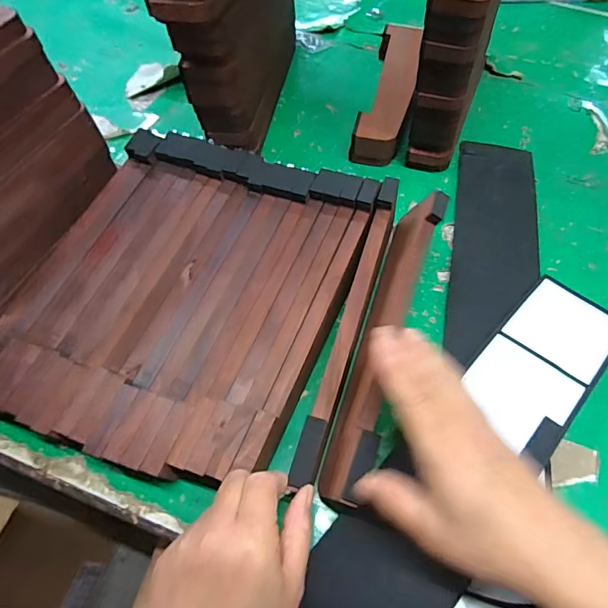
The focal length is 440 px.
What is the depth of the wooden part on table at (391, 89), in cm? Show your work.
Edges: (408, 26), (367, 165)
Physical span ≈ 21.2 cm
Span in pixels = sqrt((408 - 367)^2 + (165 - 26)^2) = 145 px
Distance = focal length * physical span / span in pixels = 440 * 21.2 / 145 = 64.3 cm
